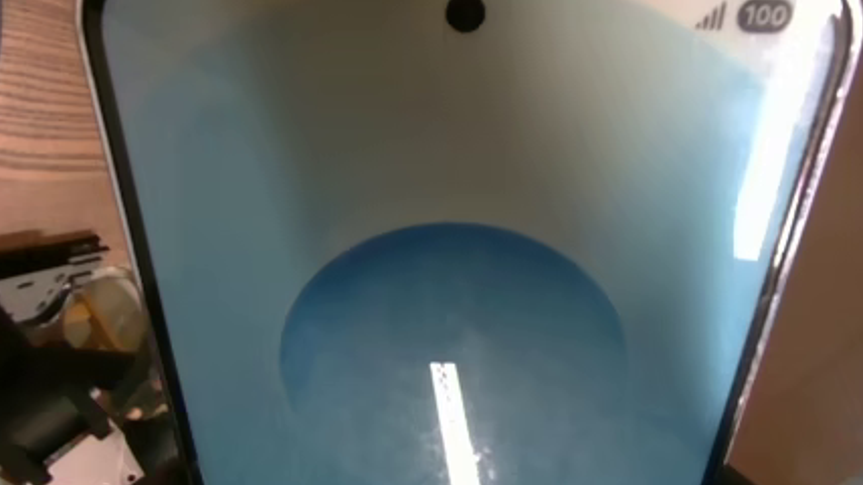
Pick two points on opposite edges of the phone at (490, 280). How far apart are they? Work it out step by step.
Physical size ≈ 7.2 cm
Endpoints: (140, 280), (783, 280)
Apparent size = 783 − 140 = 643 px
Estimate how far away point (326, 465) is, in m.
0.086
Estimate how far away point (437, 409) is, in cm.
8.2
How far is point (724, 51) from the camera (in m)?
0.061
